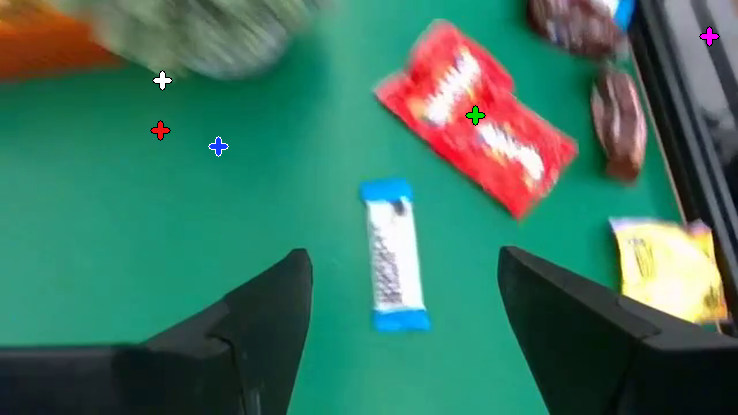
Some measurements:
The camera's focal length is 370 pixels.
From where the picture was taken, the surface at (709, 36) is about 0.317 metres away.
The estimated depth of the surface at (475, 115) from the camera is 0.271 metres.
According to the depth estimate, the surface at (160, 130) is 0.251 metres from the camera.
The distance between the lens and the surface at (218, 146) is 0.253 metres.
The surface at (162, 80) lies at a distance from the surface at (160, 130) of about 0.038 metres.
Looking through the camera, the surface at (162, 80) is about 0.258 metres away.
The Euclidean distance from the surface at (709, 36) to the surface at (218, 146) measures 0.412 metres.
